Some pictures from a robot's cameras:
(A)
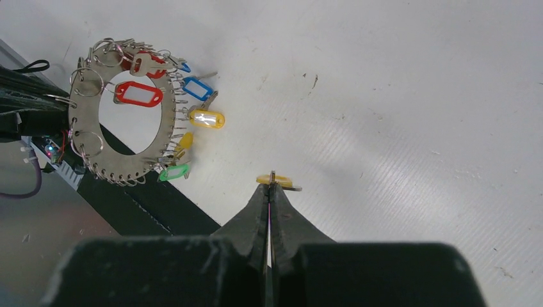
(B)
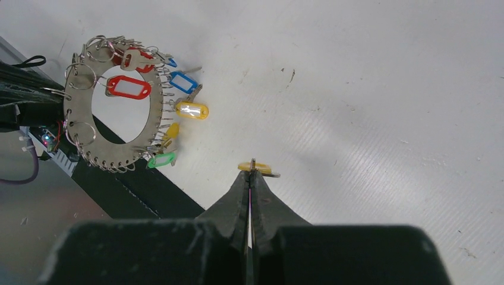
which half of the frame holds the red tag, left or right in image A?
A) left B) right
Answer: A
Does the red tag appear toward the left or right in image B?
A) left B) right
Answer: A
